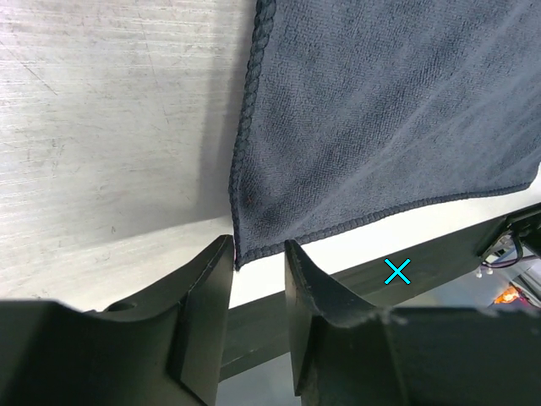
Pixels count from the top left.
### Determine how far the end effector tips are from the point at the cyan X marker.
9.2 in

